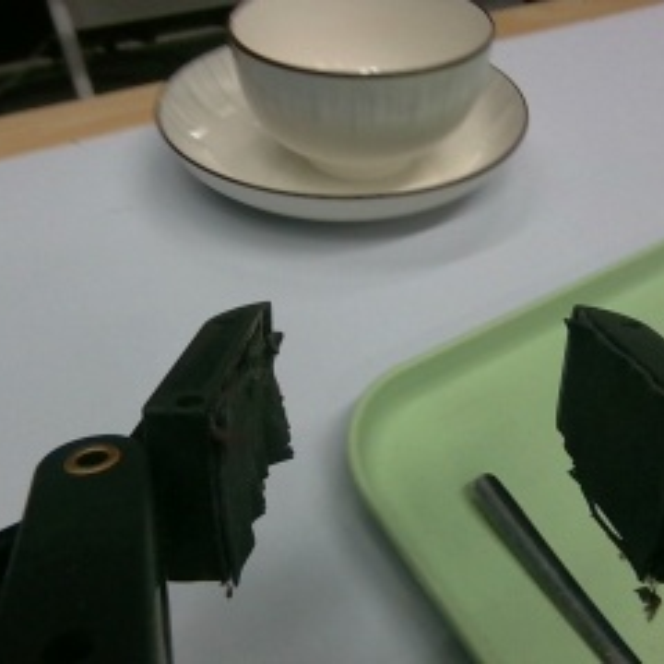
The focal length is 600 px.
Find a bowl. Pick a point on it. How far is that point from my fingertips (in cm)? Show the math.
Where the fingertips would meet: at (420, 366), depth ≈ 11.2 cm
Bowl: at (374, 98), depth ≈ 22.7 cm
Forward = object depth − fingertip depth = 22.7 − 11.2 = 11.5 cm
Right of the fingertips ≈ -0.6 cm
Down from the fingertips ≈ -9.5 cm
Straight-line distance = √(forward² + right² + down²) = √(11.5² + (-0.6)² + (-9.5)²) = 14.9 cm
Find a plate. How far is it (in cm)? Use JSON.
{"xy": [233, 156], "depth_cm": 29.9}
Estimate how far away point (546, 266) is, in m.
0.256
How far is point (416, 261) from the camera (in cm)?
25.6
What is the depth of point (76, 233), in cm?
26.7
